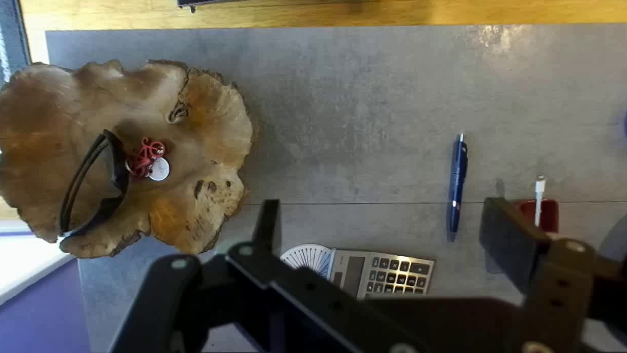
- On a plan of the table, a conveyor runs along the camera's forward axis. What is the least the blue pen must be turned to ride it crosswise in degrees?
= 88
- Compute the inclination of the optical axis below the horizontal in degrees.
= 78
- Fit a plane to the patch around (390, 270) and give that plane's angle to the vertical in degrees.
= 86
